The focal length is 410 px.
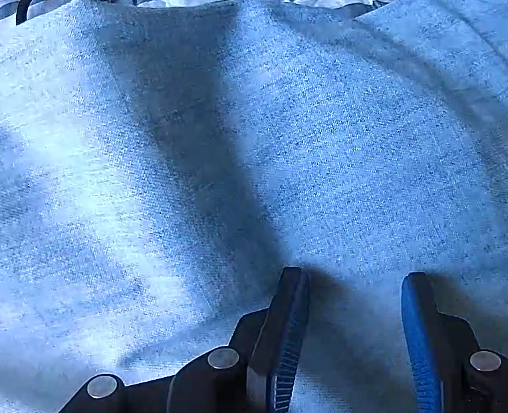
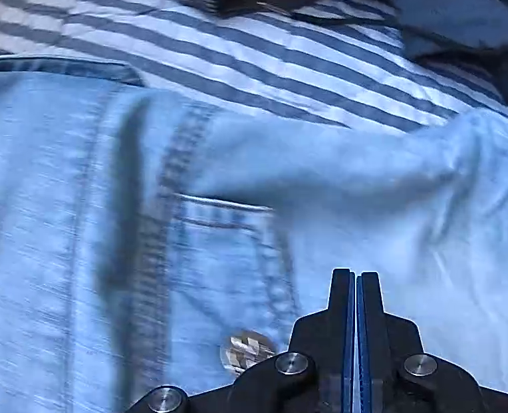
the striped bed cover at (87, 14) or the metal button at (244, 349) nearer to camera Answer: The metal button.
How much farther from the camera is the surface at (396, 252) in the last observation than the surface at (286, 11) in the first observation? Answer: 3.8 centimetres.
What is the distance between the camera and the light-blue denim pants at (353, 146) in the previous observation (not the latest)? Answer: 12.2 centimetres.
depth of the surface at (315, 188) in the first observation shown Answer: 12.2 centimetres.
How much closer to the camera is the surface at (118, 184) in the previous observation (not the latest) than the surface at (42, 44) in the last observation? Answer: 9.0 centimetres.
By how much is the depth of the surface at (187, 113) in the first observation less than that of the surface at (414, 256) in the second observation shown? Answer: 5.7 centimetres.
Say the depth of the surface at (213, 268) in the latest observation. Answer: 14.9 centimetres.
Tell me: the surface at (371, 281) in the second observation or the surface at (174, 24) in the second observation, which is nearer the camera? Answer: The surface at (371, 281) in the second observation.
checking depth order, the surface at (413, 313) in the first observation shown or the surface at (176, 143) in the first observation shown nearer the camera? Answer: The surface at (413, 313) in the first observation shown.
